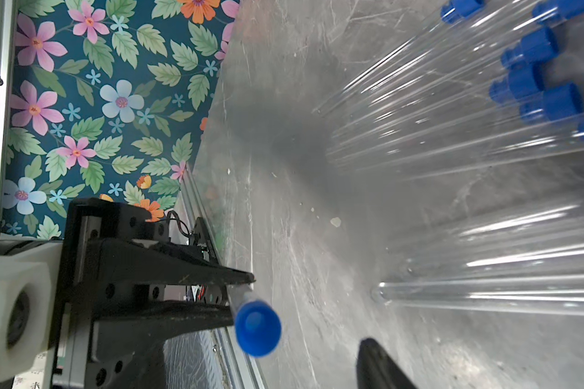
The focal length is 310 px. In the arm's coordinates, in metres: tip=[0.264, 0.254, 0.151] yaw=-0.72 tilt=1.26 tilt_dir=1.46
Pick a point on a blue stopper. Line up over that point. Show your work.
Blue stopper: pixel (466, 1)
Spot straight below the gripper: (493, 349)
Error right in the image ≈ 0.046 m, ignoring height (the point only appears left of the landing spot because of the viewpoint)
Error up in the image ≈ 0.179 m
Image right, in the arm's axes = (cos(yaw), sin(yaw)) = (cos(-0.72), sin(-0.72)) = (0.752, -0.659)
Image up, in the arm's axes = (-sin(yaw), cos(yaw)) = (0.659, 0.752)
Move = error right × image right + error up × image up = 0.046 × (0.752, -0.659) + 0.179 × (0.659, 0.752) = (0.153, 0.104) m
New position = tip + move = (0.264, 0.254) + (0.153, 0.104) = (0.417, 0.358) m
Distance to move = √(0.153² + 0.104²) = 0.185 m
Lined up already (within 0.02 m)? 0.185 ≥ 0.02, so no
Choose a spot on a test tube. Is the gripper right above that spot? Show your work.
Test tube: pixel (533, 3)
Spot straight below the gripper: (493, 349)
Error right in the image ≈ 0.069 m
Error up in the image ≈ 0.159 m
Image right, in the arm's axes = (cos(yaw), sin(yaw)) = (cos(-0.72), sin(-0.72)) = (0.752, -0.659)
Image up, in the arm's axes = (-sin(yaw), cos(yaw)) = (0.659, 0.752)
Move = error right × image right + error up × image up = 0.069 × (0.752, -0.659) + 0.159 × (0.659, 0.752) = (0.157, 0.074) m
New position = tip + move = (0.264, 0.254) + (0.157, 0.074) = (0.421, 0.328) m
Distance to move = √(0.157² + 0.074²) = 0.174 m
Lined up (within 0.02 m)? 0.174 ≥ 0.02, so no
